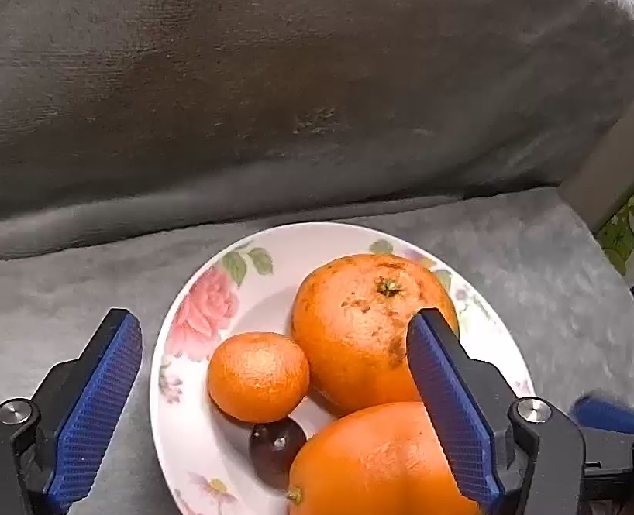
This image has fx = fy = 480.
Range to the surface at (293, 248)?
1. 22.7 centimetres
2. 48.8 centimetres
3. 10.5 centimetres
4. 4.9 centimetres
1
what is distance of the surface at (624, 215) to the camera
1. 32.1 centimetres
2. 66.9 centimetres
3. 15.4 centimetres
2
Report the depth value at the surface at (374, 185).
1. 29.7 centimetres
2. 136.1 centimetres
3. 291.4 centimetres
4. 63.6 centimetres
1
What's the camera depth reading for the surface at (419, 410)?
1. 7.1 centimetres
2. 15.9 centimetres
3. 10.6 centimetres
2
what is distance of the surface at (494, 240) to the camera
1. 33.3 centimetres
2. 115.8 centimetres
3. 62.1 centimetres
1
